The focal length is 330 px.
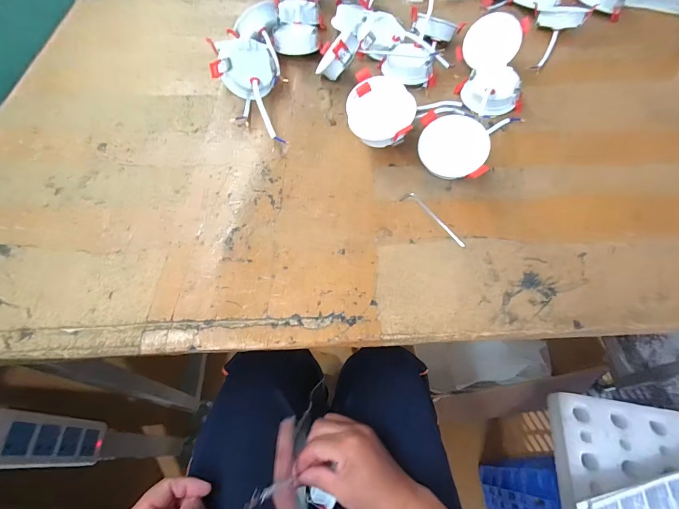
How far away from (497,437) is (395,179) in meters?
0.860

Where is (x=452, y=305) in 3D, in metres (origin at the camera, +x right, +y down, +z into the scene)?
(0.103, 0.046, 0.305)

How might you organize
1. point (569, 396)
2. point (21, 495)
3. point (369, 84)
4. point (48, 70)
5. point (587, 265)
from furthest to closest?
1. point (21, 495)
2. point (569, 396)
3. point (48, 70)
4. point (369, 84)
5. point (587, 265)

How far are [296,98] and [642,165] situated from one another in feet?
1.407

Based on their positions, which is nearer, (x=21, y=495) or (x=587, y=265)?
(x=587, y=265)

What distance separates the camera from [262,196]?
36.7 cm

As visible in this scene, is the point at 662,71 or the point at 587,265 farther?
the point at 662,71

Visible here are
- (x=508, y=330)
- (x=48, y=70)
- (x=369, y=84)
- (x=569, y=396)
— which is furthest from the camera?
(x=569, y=396)

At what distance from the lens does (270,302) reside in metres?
0.306

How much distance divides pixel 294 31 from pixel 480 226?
0.403 metres

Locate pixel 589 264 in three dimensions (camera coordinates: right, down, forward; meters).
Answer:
(0.244, 0.010, 0.326)

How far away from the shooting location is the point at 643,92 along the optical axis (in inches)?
17.87

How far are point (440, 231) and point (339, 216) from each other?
106mm

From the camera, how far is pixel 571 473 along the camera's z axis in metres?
0.513

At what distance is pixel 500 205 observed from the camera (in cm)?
36.4

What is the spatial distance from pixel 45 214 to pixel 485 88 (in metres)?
0.533

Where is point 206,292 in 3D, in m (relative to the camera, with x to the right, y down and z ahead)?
(-0.121, 0.035, 0.304)

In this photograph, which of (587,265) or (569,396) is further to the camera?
(569,396)

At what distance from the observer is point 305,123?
0.431 metres

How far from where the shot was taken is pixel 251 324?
0.293 m

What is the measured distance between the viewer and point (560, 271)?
325 mm

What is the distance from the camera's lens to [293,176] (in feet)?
1.262

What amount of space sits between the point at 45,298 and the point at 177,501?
220mm
